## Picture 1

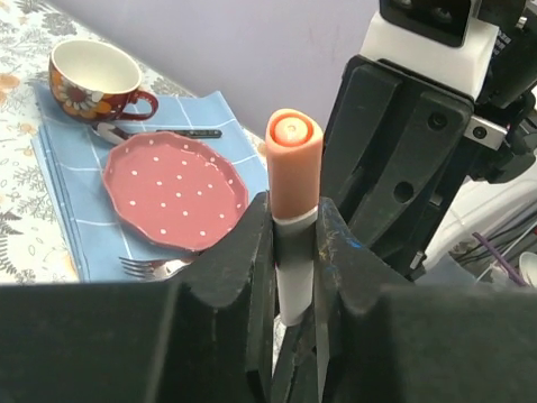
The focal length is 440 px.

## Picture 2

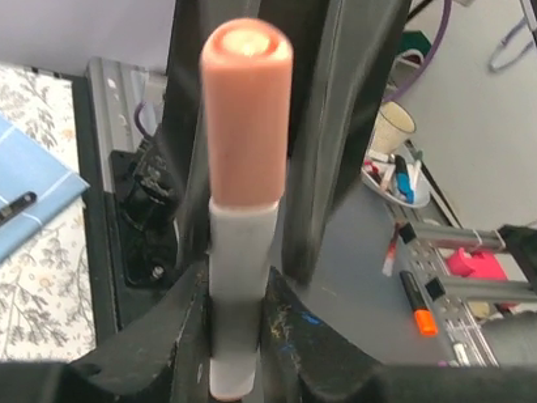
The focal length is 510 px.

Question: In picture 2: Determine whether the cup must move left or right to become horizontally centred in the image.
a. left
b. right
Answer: a

